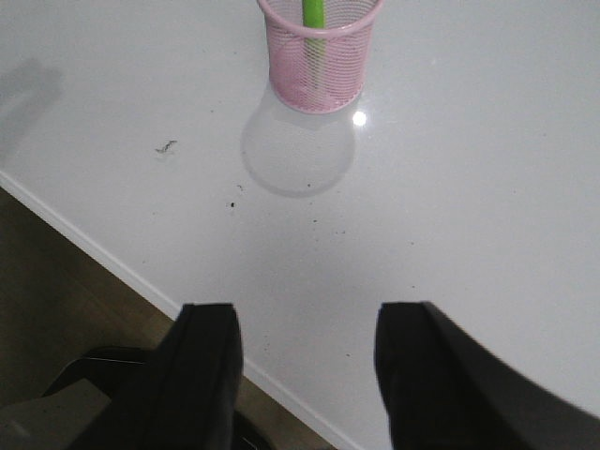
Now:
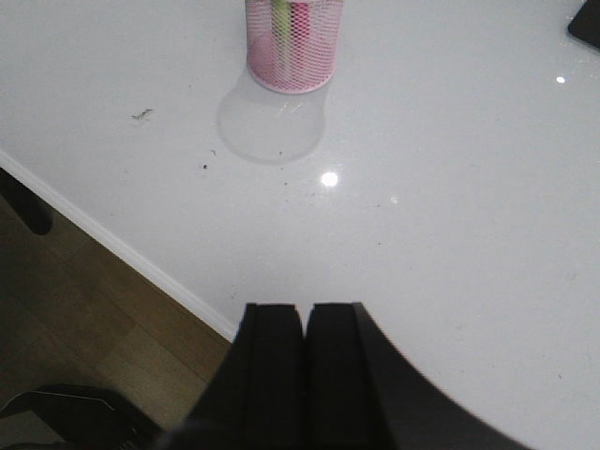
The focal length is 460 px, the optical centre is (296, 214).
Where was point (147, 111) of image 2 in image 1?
[171, 143]
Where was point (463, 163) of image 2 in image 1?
[504, 188]
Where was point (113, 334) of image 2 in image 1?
hidden
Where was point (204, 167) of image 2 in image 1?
[232, 205]
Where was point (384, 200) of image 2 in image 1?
[418, 234]
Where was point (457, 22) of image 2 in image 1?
[500, 11]
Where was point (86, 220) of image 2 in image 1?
[120, 269]
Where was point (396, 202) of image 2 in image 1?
[430, 236]
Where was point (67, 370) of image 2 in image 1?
[115, 333]
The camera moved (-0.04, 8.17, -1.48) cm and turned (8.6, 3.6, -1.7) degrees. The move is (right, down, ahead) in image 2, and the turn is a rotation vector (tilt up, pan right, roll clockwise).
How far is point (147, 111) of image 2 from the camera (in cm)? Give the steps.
In image 1: (171, 143)
Lens distortion: small
Corrected for the turn = (171, 143) rotated by (-8.6, -3.6, 1.7) degrees = (142, 208)
Parallax in y = 208 - 111 = 97 px
Pixels from centre = 208 - 214 = -6 px
Depth = (focal length · move down - pixels from centre · move ahead) / parallax = (460 · 8.17 - (-6) · (-1.48)) / 97 = (3758.2 - 8.88) / 97 = 3749.32 / 97 = 38.7 cm
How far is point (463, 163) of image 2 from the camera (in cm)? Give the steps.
In image 1: (504, 188)
Lens distortion: small
Corrected for the turn = (504, 188) rotated by (-8.6, -3.6, 1.7) degrees = (470, 263)
Parallax in y = 263 - 163 = 100 px
Pixels from centre = 263 - 214 = 49 px
Depth = (focal length · move down - pixels from centre · move ahead) / parallax = (460 · 8.17 - 49 · (-1.48)) / 100 = (3758.2 - (-72.52)) / 100 = 3830.72 / 100 = 38.3 cm
